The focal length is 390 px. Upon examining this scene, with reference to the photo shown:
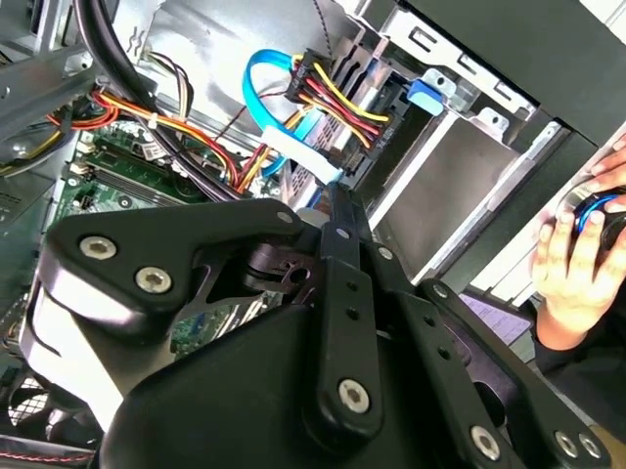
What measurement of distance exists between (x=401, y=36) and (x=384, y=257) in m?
0.092

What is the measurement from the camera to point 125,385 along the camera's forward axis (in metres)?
0.066

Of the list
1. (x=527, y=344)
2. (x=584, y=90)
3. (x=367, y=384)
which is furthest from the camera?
(x=527, y=344)

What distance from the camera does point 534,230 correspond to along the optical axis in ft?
1.409

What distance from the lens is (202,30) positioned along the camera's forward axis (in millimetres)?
293

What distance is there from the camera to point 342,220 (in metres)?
0.138

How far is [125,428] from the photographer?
0.053m

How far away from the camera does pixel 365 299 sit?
0.091m

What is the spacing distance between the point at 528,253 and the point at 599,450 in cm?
41.1

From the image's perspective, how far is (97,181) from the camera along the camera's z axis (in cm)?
32.7

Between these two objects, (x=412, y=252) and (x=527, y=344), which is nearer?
(x=412, y=252)

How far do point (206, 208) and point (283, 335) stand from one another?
0.040m

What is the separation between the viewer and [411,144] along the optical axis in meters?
0.194

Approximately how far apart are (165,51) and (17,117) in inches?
5.36

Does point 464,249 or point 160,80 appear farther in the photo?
point 160,80

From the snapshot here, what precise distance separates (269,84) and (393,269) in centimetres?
24.7

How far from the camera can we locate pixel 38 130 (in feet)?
0.957

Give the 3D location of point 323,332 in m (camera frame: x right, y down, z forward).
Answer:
(0.002, 0.020, 0.076)

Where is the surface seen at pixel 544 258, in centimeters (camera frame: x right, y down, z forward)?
(25.8, 2.9, 42.7)

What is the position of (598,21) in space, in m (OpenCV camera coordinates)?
(0.115, -0.084, 0.154)

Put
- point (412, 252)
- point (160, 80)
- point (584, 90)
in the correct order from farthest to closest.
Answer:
point (160, 80)
point (412, 252)
point (584, 90)

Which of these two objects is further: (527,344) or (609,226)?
(527,344)
